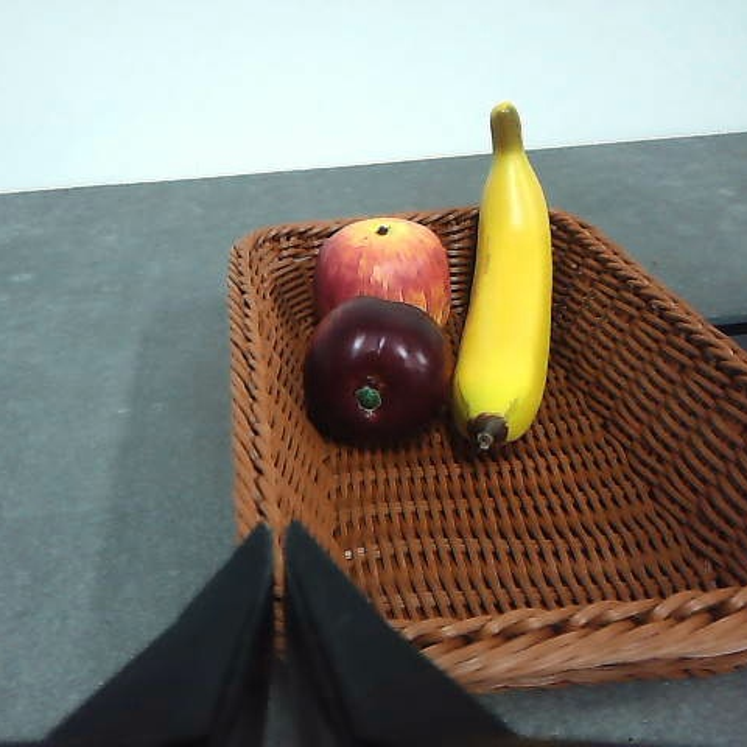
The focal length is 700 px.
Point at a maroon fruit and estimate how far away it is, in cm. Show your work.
Pixel: (380, 361)
Endpoints: (368, 444), (386, 300)
Size in pixels = √((386 - 368)² + (444 - 300)²) = 145 px
Actual size ≈ 6.3 cm
Distance from the camera = focal length × actual size / size in pixels = 700 × 6.3 / 145 = 30.4 cm
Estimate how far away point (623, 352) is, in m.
0.322
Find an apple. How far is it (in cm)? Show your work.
Pixel: (383, 257)
Endpoints: (317, 266), (449, 273)
Size in pixels = √((449 - 317)² + (273 - 266)²) = 132 px
Actual size ≈ 6.5 cm
Distance from the camera = focal length × actual size / size in pixels = 700 × 6.5 / 132 = 34.5 cm
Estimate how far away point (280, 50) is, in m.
0.650
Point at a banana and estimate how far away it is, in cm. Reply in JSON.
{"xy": [501, 372], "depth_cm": 29.2}
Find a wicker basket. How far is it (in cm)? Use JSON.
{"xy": [590, 553], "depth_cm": 26.0}
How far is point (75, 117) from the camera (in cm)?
66.3
